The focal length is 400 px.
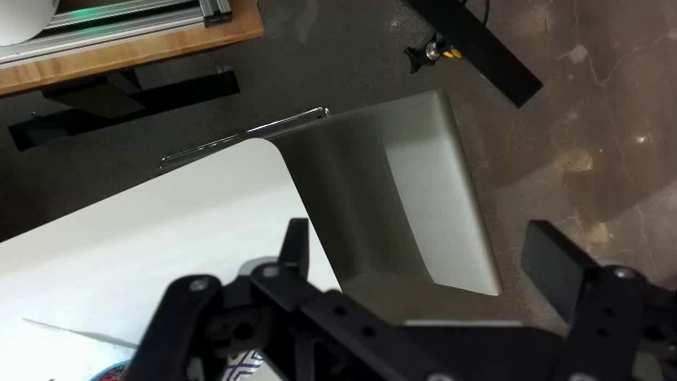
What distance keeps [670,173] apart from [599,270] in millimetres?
2398

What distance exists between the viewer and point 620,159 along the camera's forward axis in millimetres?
1866

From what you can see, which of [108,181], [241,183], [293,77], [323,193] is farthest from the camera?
[293,77]

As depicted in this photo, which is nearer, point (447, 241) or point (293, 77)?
point (447, 241)

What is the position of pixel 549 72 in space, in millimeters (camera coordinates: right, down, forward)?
(905, -504, 1721)

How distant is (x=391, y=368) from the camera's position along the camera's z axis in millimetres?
72

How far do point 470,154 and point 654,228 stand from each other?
1103 mm

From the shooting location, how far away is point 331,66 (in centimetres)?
147.2

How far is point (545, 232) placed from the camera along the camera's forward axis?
0.474ft

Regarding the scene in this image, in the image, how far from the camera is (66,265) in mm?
601

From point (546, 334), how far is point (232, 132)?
1.383m

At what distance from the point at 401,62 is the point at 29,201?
1339 millimetres

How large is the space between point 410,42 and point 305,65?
0.425 meters

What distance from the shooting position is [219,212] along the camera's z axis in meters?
0.658

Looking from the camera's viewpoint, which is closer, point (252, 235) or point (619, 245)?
point (252, 235)

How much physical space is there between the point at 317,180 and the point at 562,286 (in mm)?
896

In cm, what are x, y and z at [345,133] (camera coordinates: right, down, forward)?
(1.6, -13.2, 92.3)

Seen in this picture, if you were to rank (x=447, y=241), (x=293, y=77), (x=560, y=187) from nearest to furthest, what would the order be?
(x=447, y=241) < (x=293, y=77) < (x=560, y=187)

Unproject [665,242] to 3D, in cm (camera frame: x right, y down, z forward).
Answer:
(162.8, 26.2, 199.4)

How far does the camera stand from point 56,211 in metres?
1.256

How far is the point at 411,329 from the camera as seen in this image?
0.095 meters

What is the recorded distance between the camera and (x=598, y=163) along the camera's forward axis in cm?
183.4

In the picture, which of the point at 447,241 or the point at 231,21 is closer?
the point at 231,21
